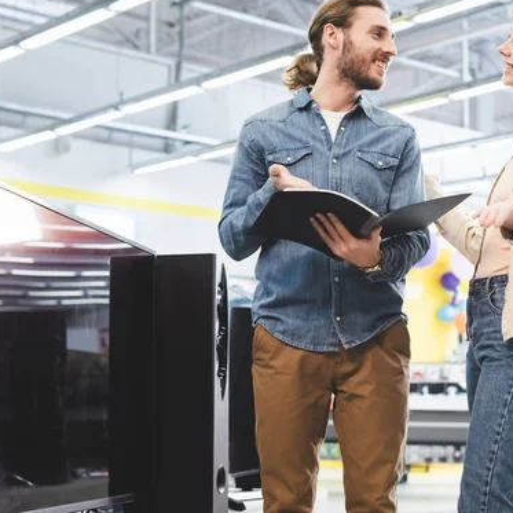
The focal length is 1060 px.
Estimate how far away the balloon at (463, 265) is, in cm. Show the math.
Opposite edges: (450, 257), (472, 277)
Physical size: about 29.6 cm
Size in the image = sqrt((472 - 450)^2 + (277 - 257)^2) = 30 px
Depth = focal length * physical size / size in the image = 1060 * 29.6 / 30 = 1045.9 cm
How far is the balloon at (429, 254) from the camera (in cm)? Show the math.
Opposite edges: (437, 238), (419, 268)
Physical size: about 32.8 cm
Size in the image = sqrt((437 - 419)^2 + (268 - 238)^2) = 35 px
Depth = focal length * physical size / size in the image = 1060 * 32.8 / 35 = 993.4 cm
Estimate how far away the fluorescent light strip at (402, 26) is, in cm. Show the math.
Opposite edges: (392, 25), (415, 24)
Physical size: about 16.1 cm
Size in the image = sqrt((415 - 392)^2 + (25 - 24)^2) = 23 px
Depth = focal length * physical size / size in the image = 1060 * 16.1 / 23 = 742.0 cm
